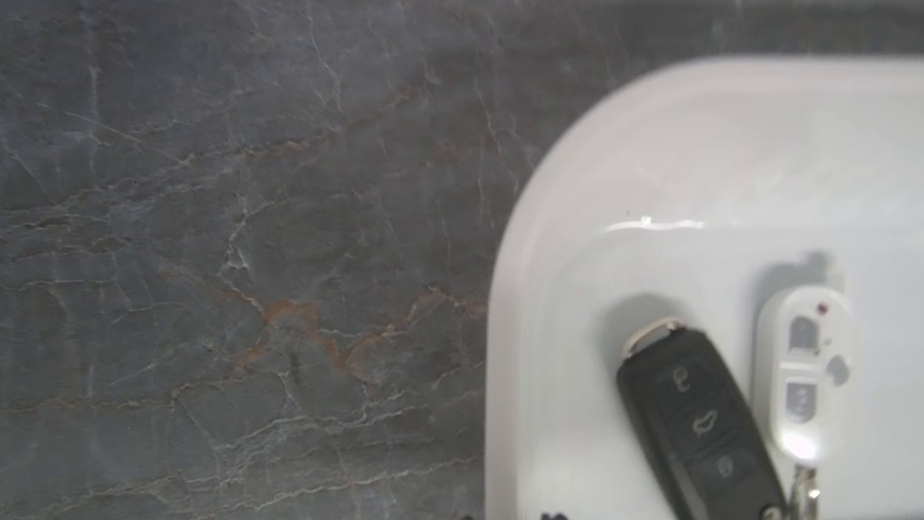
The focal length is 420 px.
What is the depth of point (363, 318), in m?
0.14
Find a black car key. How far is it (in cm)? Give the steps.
Pixel: (682, 395)
Edges: (650, 461), (752, 415)
Size in the image = √((752 − 650)² + (461 − 415)²) = 112 px
Physical size ≈ 3.4 cm
Depth = focal length × physical size ÷ size in the image = 420 × 3.4 ÷ 112 = 12.8 cm
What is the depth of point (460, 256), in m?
0.14
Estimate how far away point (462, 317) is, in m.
0.14
